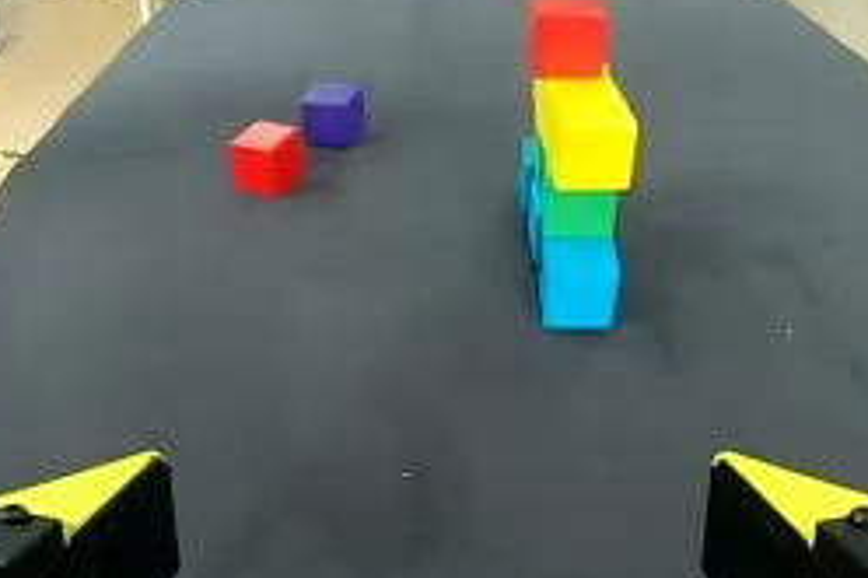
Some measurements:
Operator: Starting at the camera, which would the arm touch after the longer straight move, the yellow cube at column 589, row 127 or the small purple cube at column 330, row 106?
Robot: The small purple cube.
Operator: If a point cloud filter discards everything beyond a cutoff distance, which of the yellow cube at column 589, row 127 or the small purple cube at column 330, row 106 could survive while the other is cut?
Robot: The yellow cube.
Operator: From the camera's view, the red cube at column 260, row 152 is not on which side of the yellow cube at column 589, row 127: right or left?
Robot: Right.
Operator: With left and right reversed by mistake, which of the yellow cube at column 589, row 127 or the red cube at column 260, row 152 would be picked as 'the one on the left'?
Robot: The yellow cube.
